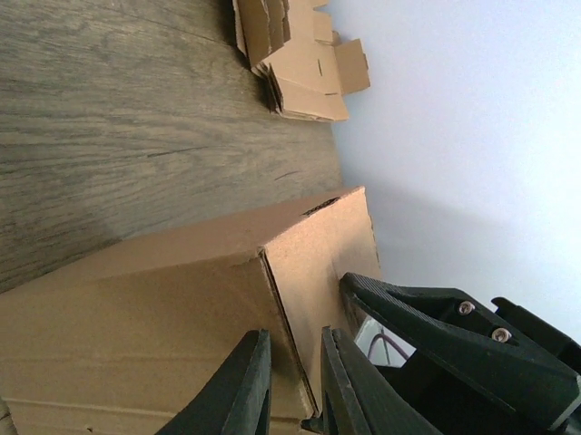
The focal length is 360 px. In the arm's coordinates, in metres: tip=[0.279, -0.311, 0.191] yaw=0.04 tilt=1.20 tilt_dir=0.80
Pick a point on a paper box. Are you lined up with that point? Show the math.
Paper box: pixel (182, 299)
Where the gripper would land if lowered straight down: (191, 345)
Gap right in the image ≈ -0.004 m
Gap up in the image ≈ 0.014 m
Image right, in the arm's axes = (cos(yaw), sin(yaw)) = (cos(0.04), sin(0.04)) = (0.999, 0.040)
Image up, in the arm's axes = (-sin(yaw), cos(yaw)) = (-0.040, 0.999)
Move = gap right × image right + gap up × image up = -0.004 × (0.999, 0.040) + 0.014 × (-0.040, 0.999) = (-0.005, 0.014) m
New position = tip + move = (0.279, -0.311) + (-0.005, 0.014) = (0.274, -0.297) m
Length of the move = √((-0.005)² + 0.014²) = 0.015 m
Lined up (within 0.02 m)? 0.015 < 0.02, so yes
